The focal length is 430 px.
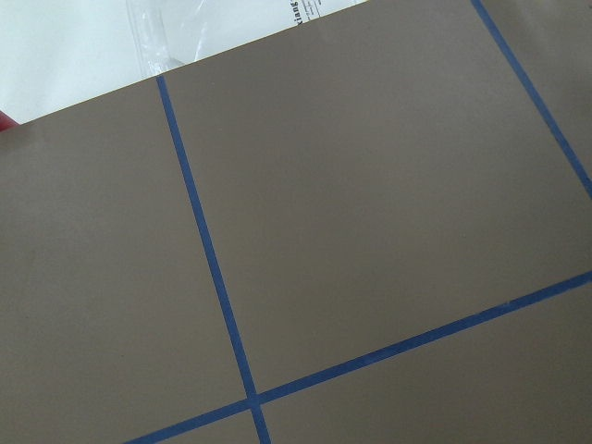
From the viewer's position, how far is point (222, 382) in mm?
427

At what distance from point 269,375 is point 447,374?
6.73 inches

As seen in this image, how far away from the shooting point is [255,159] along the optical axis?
1.627 ft

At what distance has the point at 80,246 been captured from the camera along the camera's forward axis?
48.3cm

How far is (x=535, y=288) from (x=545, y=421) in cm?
12.2

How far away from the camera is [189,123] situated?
20.38 inches

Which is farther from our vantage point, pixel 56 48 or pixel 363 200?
pixel 56 48

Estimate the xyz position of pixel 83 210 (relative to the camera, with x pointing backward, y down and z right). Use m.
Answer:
(-0.496, -0.016, -0.245)

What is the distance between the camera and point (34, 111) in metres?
0.660

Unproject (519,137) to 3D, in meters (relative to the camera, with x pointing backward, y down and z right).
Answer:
(-0.475, -0.096, 0.246)

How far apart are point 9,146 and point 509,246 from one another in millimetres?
592

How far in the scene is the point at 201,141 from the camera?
50.9 centimetres

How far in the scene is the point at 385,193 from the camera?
469 millimetres

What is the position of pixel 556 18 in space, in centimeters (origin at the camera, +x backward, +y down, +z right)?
(-51.6, -24.9, 31.4)

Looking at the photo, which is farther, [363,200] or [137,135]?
[137,135]

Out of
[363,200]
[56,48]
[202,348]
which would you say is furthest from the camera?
[56,48]

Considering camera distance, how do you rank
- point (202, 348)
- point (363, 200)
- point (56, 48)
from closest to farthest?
point (202, 348) < point (363, 200) < point (56, 48)

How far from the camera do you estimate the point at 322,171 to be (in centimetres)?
48.4

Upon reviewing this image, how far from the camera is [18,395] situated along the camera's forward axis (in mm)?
441

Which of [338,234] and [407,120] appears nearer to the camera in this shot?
[338,234]

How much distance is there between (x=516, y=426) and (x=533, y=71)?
1.261ft

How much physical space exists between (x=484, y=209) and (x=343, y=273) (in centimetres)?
16.4

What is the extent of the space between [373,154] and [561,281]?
231mm
